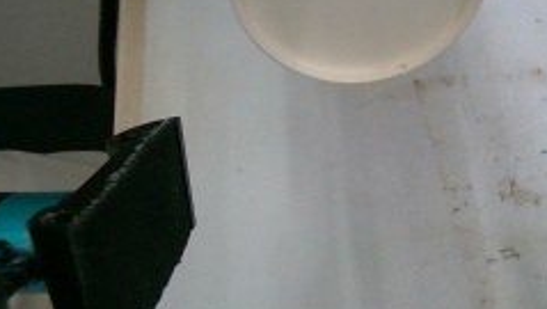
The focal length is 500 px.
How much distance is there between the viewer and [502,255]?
0.211 m

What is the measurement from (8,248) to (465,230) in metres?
0.189

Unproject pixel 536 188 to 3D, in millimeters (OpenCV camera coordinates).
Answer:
(127, 16, 225)

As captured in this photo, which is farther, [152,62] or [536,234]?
[152,62]

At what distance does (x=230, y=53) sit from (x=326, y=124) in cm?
6.7

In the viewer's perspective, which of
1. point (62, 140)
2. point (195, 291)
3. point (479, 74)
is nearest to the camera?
point (195, 291)

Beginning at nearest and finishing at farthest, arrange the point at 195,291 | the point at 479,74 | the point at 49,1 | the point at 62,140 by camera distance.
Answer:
the point at 195,291
the point at 479,74
the point at 62,140
the point at 49,1

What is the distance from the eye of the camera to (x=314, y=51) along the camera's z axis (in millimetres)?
149

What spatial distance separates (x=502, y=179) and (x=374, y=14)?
12.8 cm

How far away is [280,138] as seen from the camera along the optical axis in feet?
0.808

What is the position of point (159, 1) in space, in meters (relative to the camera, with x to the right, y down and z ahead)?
(-0.062, -0.085, 0.292)

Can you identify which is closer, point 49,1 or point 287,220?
point 287,220

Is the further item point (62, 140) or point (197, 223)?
point (62, 140)

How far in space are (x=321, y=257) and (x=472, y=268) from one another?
6.7 cm

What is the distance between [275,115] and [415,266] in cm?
10.1

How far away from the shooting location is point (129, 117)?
25.8 cm

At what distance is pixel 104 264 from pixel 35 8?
121.1cm

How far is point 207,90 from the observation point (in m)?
0.262

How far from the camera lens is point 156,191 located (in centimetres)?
9.4

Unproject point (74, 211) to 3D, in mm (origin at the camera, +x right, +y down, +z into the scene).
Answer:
(-27, 8, 73)

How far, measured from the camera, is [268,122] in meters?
0.251

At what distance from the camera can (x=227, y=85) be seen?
262mm

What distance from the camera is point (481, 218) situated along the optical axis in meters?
0.220
